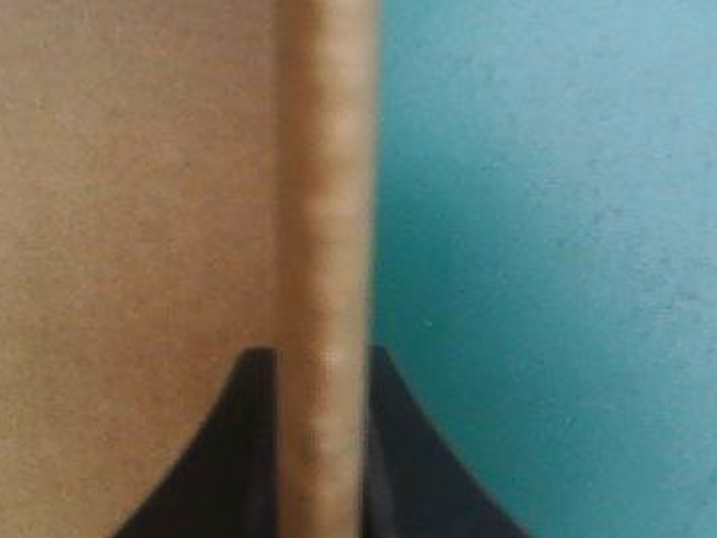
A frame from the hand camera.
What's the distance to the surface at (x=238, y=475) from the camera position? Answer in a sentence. Along the camera's viewing axis, the surface at (x=238, y=475) is 3.6 in out.
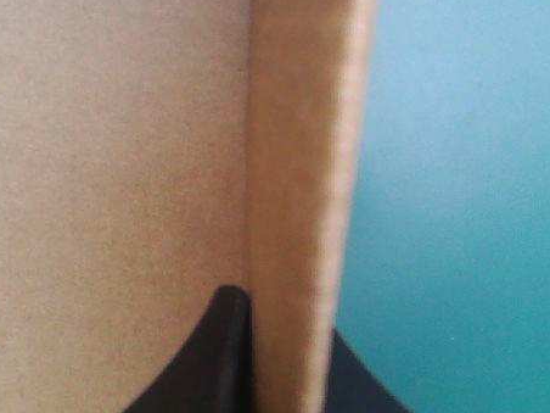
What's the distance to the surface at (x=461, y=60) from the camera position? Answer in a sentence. Along the camera's viewing axis, the surface at (x=461, y=60) is 6.5 in out.
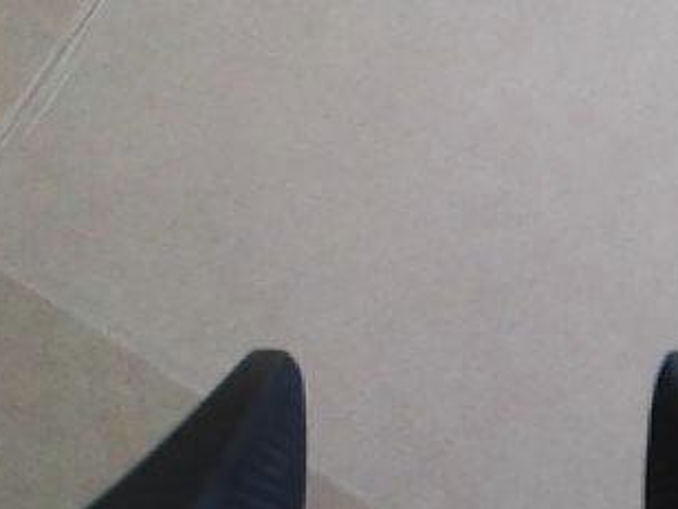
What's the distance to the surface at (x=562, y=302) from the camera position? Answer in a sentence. Along the camera's viewing axis, the surface at (x=562, y=302) is 12.7 in out.
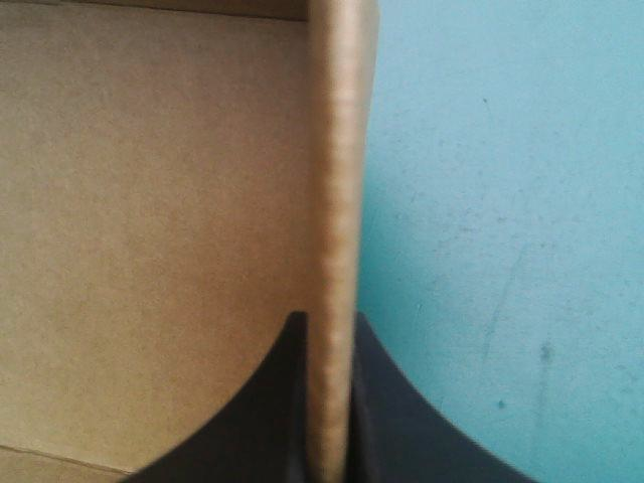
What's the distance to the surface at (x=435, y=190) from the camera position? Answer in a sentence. Along the camera's viewing axis, the surface at (x=435, y=190) is 11.5 in out.
